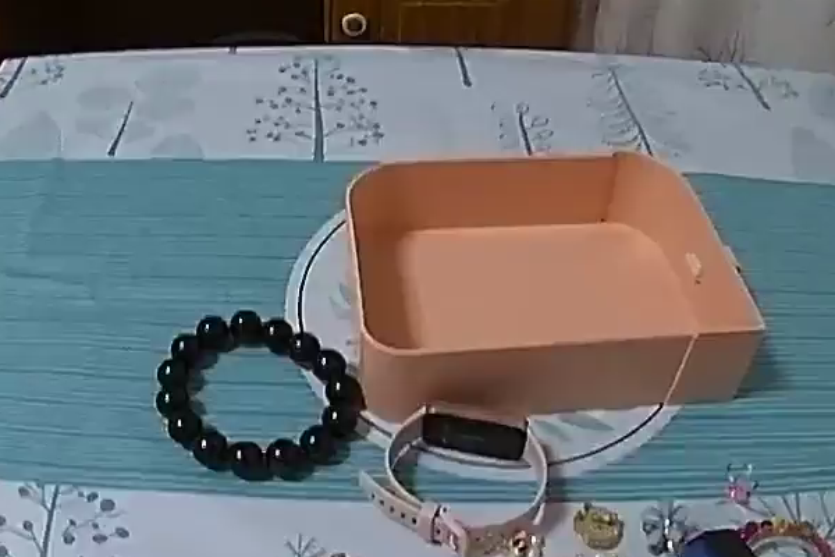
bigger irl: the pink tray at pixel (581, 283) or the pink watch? The pink tray.
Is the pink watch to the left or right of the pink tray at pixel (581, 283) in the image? Left.
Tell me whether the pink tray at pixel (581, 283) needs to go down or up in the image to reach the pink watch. Down.
